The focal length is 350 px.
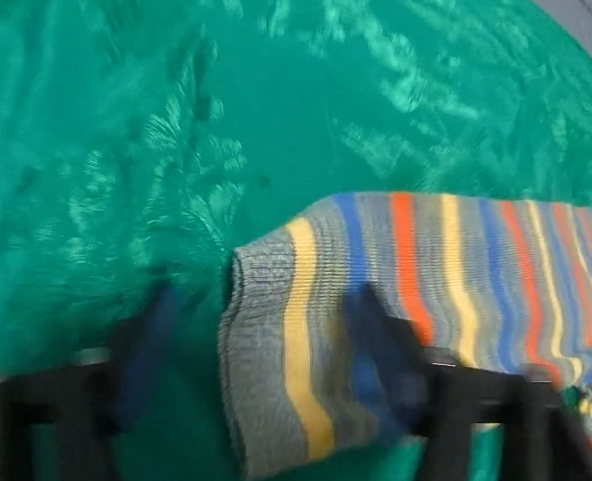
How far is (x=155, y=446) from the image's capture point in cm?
8.7

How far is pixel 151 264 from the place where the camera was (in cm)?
10.5

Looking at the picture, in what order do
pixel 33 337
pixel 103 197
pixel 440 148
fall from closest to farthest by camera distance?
pixel 33 337, pixel 103 197, pixel 440 148

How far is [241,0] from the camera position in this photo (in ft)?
0.530

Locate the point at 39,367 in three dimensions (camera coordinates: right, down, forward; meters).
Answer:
(-0.076, 0.043, 0.081)

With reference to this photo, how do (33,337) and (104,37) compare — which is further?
(104,37)

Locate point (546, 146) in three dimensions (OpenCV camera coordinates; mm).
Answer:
(217, -71, 234)

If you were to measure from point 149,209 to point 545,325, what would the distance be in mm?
202

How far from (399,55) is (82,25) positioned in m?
0.186

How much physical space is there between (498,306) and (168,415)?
0.147m

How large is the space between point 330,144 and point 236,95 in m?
0.045

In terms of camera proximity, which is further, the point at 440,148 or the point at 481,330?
the point at 440,148

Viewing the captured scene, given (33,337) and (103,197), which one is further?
(103,197)

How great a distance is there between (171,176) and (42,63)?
86 millimetres

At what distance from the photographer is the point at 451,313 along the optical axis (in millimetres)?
136

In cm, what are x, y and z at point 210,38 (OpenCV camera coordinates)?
(-4.0, -9.5, 14.3)

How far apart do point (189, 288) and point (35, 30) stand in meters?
0.149

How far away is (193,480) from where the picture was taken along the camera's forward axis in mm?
87

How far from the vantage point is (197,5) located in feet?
0.486

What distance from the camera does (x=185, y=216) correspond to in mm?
114

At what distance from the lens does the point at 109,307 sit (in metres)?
0.096

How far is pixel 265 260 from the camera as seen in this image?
115mm

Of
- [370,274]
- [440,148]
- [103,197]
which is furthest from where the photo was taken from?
[440,148]
